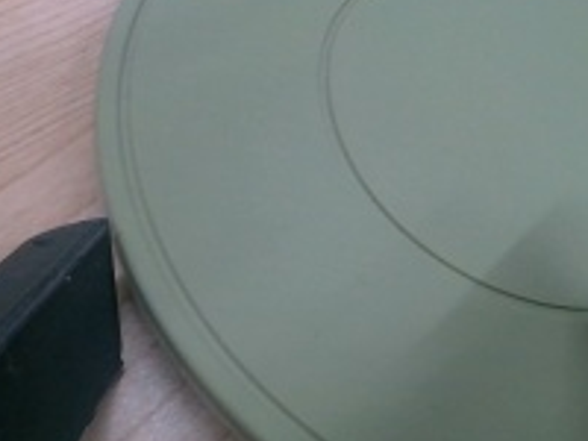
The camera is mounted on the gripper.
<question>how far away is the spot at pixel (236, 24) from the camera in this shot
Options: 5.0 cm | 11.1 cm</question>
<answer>11.1 cm</answer>
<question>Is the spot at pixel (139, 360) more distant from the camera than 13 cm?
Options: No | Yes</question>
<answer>No</answer>
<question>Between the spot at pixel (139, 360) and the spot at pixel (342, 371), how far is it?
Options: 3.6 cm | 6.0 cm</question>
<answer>3.6 cm</answer>
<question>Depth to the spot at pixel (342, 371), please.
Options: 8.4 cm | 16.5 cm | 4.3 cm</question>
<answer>8.4 cm</answer>
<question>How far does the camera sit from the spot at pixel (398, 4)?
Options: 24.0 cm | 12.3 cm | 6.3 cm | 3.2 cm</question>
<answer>12.3 cm</answer>
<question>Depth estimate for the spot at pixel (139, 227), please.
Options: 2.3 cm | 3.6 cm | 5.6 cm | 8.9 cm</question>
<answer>8.9 cm</answer>
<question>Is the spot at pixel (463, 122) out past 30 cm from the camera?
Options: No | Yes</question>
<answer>No</answer>
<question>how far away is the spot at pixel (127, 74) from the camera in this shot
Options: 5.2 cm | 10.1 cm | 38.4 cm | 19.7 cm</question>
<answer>10.1 cm</answer>
